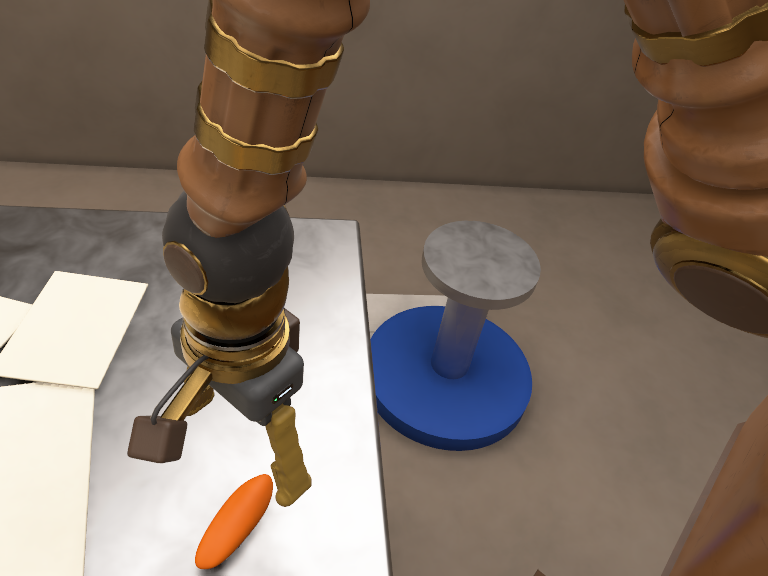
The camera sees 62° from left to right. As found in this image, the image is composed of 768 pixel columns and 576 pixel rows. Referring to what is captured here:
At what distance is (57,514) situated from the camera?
1.812 ft

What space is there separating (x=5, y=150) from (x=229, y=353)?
213.1cm

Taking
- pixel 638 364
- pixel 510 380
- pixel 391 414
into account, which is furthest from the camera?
pixel 638 364

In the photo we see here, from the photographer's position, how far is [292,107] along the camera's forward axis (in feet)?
0.857

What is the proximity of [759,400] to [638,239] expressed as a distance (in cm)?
69.5

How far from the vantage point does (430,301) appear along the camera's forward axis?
1.879 m

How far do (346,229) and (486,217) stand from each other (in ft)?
4.650

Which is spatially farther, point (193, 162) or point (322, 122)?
point (322, 122)

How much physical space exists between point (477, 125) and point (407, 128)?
0.797ft

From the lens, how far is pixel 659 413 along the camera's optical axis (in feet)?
5.563

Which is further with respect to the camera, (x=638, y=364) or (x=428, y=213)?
(x=428, y=213)

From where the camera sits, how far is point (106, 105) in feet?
6.639

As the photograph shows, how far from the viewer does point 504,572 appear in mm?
1338

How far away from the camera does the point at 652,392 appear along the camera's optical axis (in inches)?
68.73

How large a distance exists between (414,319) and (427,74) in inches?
32.64

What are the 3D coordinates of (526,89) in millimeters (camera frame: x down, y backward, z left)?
(-660, -2113, -473)

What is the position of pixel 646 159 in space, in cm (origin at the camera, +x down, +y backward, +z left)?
(-6.5, -32.3, -13.3)

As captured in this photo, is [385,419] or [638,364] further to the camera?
[638,364]

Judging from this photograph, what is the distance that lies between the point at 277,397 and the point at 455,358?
1176mm

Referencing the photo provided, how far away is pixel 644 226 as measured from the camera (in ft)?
7.580

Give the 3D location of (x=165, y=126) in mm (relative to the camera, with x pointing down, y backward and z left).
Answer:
(-531, -2092, 719)

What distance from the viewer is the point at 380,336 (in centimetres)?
169.1

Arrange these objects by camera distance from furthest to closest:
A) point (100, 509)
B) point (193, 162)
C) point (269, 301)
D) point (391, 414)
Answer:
point (391, 414)
point (100, 509)
point (269, 301)
point (193, 162)
